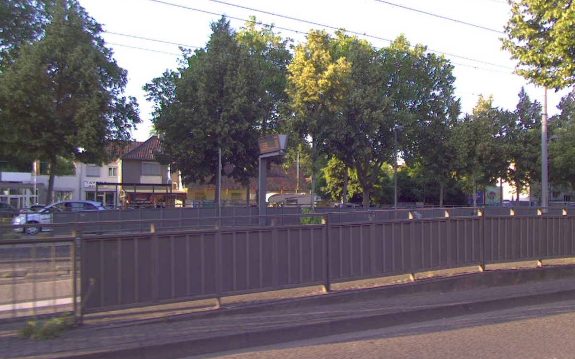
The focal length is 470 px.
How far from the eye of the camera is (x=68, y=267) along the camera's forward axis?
8294mm

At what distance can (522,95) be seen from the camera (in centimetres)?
4412

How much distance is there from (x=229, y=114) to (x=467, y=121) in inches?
553

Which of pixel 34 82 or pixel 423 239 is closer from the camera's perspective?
pixel 423 239

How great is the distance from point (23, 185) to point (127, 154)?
494 inches

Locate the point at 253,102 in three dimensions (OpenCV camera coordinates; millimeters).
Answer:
(-2078, -4525, 28813)

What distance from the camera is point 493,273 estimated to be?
709cm

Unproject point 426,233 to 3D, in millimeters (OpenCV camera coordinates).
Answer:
(2014, 751, 6735)

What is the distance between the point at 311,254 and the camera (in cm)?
584

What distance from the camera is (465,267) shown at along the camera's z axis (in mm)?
6911

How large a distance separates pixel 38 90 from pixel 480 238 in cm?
2376

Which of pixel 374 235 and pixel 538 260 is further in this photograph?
pixel 538 260

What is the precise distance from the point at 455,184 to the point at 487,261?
2422 inches

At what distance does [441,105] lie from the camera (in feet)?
131

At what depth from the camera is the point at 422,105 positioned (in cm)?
4083

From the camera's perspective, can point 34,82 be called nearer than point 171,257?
No

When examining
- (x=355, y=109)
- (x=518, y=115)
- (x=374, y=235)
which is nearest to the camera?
(x=374, y=235)

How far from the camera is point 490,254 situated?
7.28 meters

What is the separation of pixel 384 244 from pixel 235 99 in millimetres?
22831

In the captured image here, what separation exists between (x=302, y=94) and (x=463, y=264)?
42.6ft

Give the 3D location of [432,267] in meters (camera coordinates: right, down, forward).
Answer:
(2.11, 1.24, 6.76)

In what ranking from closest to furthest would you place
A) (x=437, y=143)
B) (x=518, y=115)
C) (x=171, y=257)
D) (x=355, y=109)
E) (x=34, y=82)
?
(x=171, y=257) < (x=34, y=82) < (x=355, y=109) < (x=437, y=143) < (x=518, y=115)

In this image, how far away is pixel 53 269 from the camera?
26.4 ft
